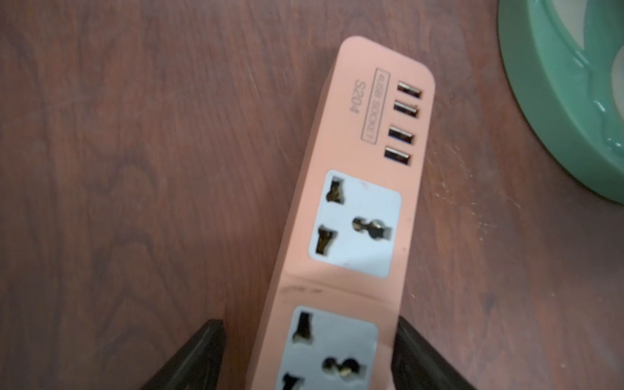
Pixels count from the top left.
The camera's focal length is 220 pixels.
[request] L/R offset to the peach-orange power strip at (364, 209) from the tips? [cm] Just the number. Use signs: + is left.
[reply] -2.2
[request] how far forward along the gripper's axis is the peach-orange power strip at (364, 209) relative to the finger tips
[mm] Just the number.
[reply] 13
